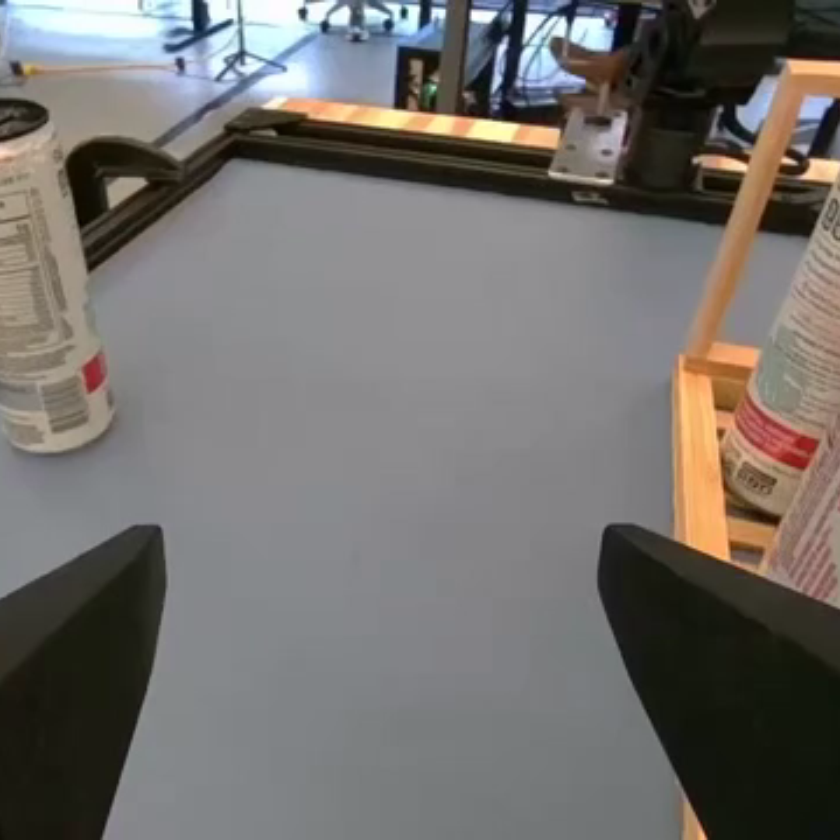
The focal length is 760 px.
- How much left-right adjustment before the fingers are lined up with the lone can?
- 5.3 inches left.
- wrist view, how much up or down to line the jaws with the lone can?
- Shift 0.4 inches up to line up.
- How much does the wrist need to advance for the fingertips to be even with the lone can?
- Roughly 8.8 inches.
